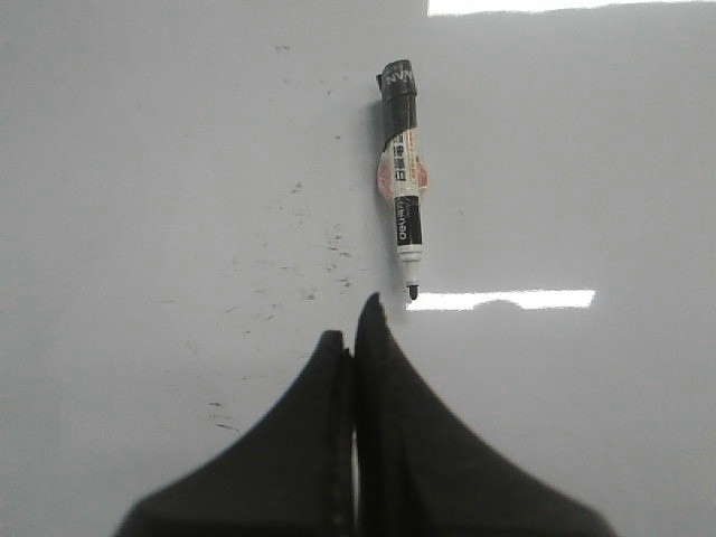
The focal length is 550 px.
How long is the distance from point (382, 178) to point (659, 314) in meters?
0.179

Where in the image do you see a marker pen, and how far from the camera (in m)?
[402, 172], 0.311 m

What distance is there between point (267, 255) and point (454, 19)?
19.1 cm

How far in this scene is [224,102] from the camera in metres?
0.347

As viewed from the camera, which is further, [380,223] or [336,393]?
[380,223]

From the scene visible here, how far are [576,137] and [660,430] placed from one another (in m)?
0.176

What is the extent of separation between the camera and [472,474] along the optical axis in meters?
0.067

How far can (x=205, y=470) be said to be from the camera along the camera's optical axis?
68 mm

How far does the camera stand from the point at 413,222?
0.307m

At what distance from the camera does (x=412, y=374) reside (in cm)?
10.0

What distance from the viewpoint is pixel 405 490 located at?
0.218 feet

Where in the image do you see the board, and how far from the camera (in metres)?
[135, 168], 0.341 metres

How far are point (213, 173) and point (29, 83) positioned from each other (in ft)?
0.436

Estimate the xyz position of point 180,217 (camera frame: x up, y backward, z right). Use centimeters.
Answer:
(1.6, -33.6, -10.9)

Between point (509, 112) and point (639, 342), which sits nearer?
point (639, 342)

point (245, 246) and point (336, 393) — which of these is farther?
point (245, 246)

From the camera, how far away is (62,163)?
34.2cm

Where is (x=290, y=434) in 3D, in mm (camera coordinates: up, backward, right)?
(-27, -78, -10)

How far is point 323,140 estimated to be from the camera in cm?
34.2
